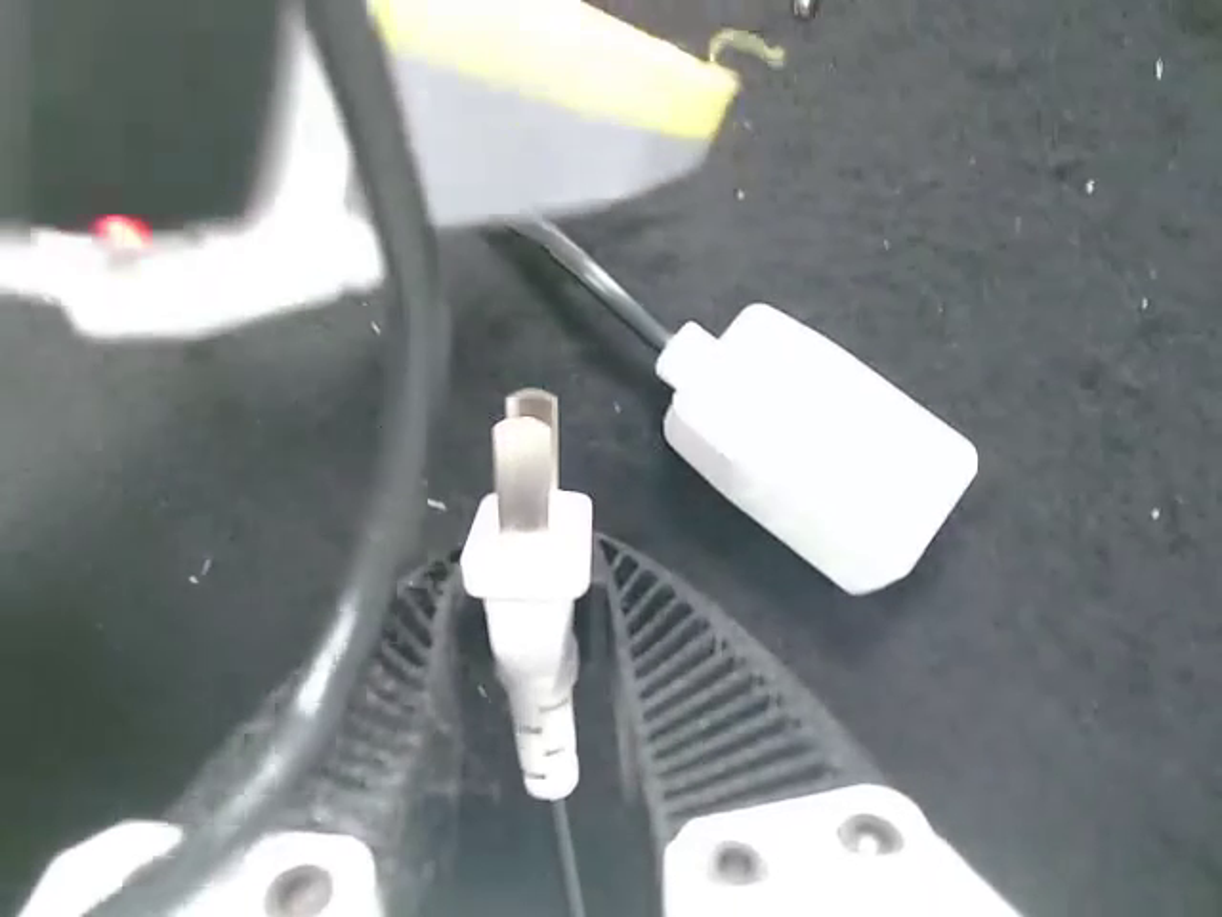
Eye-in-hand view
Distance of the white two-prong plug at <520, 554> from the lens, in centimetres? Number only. 10.8
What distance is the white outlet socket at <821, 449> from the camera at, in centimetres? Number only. 14.4
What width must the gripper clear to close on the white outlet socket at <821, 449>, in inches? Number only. 1.3
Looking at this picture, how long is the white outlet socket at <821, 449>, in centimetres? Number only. 5.6
